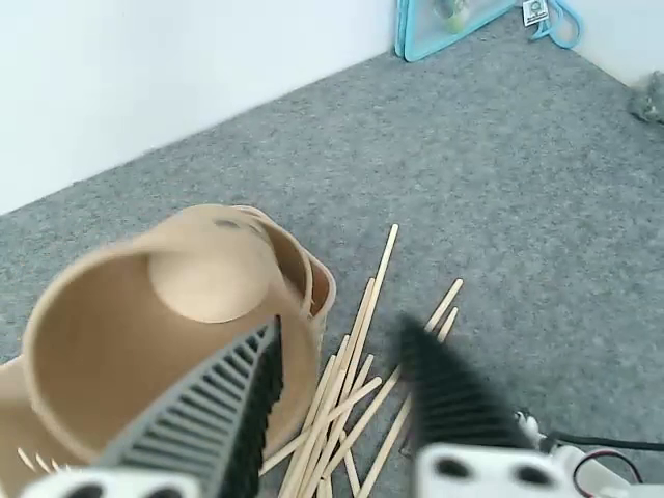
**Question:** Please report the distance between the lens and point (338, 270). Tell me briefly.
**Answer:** 38.4 cm, roughly.

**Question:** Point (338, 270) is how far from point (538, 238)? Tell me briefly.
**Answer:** Straight line: 17.7 cm.

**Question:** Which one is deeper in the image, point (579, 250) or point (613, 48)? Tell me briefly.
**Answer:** Point (613, 48) is further away.

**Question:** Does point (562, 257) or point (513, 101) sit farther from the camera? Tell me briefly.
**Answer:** Point (513, 101), I'd say.

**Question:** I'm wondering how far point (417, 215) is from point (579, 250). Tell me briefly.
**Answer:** They're about 14.1 cm apart.

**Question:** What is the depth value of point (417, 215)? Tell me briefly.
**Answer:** I'd estimate 41.0 cm.

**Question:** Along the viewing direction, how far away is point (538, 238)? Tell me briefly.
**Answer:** Somewhere near 40.8 cm.

